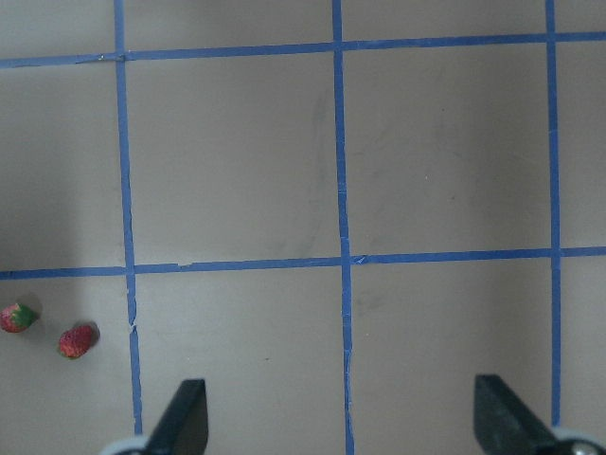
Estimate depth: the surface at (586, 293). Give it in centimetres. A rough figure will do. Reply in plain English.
Seen from the camera, the surface at (586, 293) lies at a depth of 50 cm.
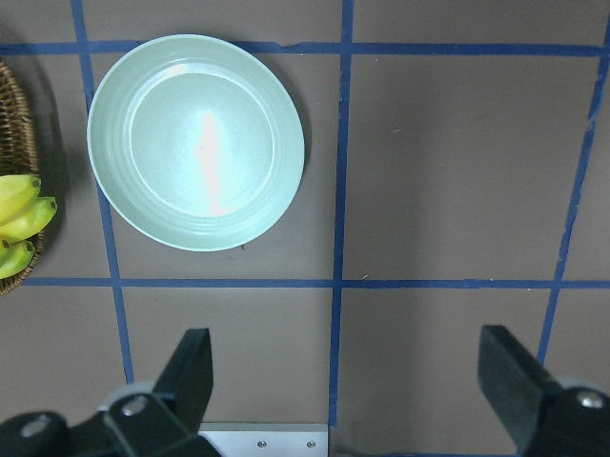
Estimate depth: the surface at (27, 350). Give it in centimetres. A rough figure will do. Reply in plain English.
Seen from the camera, the surface at (27, 350) lies at a depth of 51 cm.
